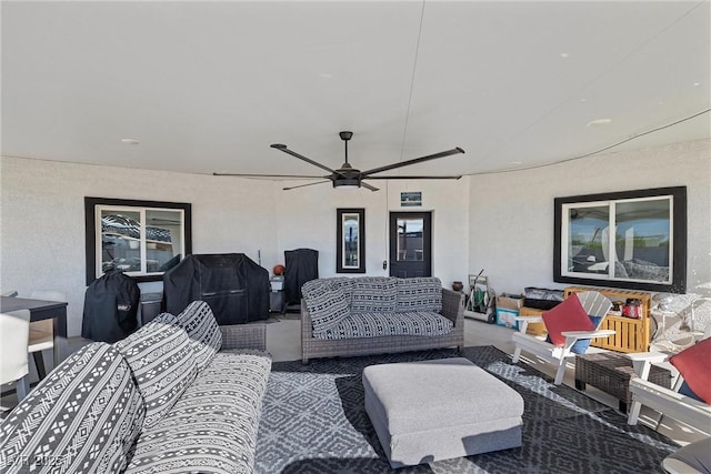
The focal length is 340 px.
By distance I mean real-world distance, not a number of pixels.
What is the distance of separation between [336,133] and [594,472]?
11.9 feet

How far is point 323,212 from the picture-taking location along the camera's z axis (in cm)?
715

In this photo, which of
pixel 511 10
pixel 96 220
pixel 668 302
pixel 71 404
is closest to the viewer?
pixel 71 404

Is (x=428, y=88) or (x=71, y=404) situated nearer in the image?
(x=71, y=404)

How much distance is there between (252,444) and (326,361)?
2.22m

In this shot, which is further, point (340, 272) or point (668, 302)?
point (340, 272)

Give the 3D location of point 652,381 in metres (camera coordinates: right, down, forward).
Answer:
(2.43, 1.18, 2.79)

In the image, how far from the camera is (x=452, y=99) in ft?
9.62

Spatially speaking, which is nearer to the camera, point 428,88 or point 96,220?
point 428,88

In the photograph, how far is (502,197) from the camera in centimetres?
626

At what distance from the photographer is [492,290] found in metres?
6.31

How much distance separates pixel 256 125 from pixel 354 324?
2513mm

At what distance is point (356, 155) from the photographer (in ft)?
16.3

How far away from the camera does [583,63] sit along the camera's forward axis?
92.0 inches

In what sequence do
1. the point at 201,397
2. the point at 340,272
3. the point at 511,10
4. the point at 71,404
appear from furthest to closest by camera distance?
the point at 340,272 → the point at 201,397 → the point at 511,10 → the point at 71,404

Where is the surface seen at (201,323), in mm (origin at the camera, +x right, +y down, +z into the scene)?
(-1291, 727, 2855)

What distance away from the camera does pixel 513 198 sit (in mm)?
6113

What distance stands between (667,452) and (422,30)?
10.5ft

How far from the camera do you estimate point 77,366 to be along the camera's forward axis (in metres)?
1.51

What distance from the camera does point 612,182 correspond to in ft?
16.3

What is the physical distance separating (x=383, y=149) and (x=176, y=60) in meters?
2.82

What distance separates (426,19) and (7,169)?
19.6ft

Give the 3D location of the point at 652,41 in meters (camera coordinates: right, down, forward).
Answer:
(1.81, -1.19, 2.08)
